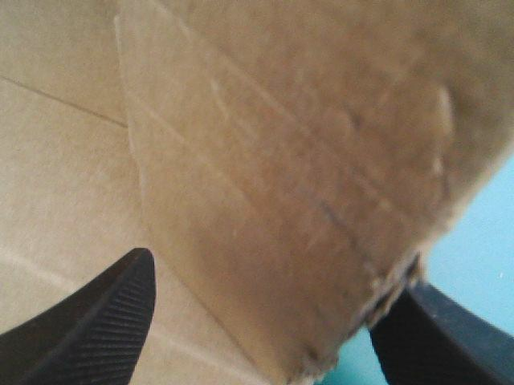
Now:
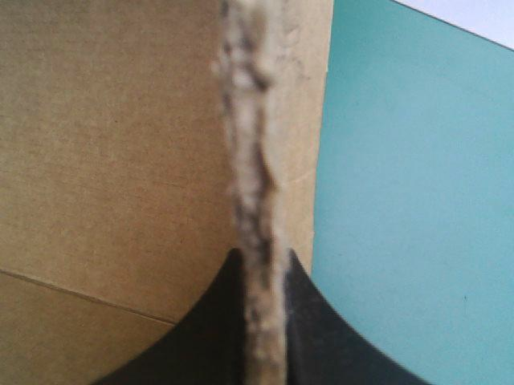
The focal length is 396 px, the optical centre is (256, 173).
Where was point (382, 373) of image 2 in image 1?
on the gripper
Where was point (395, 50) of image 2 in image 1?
out of view
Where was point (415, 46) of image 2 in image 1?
out of view
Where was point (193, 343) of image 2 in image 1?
on the gripper
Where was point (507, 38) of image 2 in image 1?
out of view
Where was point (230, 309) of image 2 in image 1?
on the gripper
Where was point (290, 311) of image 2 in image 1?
on the gripper
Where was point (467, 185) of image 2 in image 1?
out of view
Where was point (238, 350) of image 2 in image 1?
on the gripper
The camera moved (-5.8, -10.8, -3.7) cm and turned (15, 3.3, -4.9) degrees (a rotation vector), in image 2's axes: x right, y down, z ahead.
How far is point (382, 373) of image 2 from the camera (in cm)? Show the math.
In image 1: it moves with the camera, so can't triangulate
Depth ≈ 6.2 cm
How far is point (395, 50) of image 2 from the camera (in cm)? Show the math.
In image 1: out of view, so can't triangulate
Depth ≈ 35.4 cm
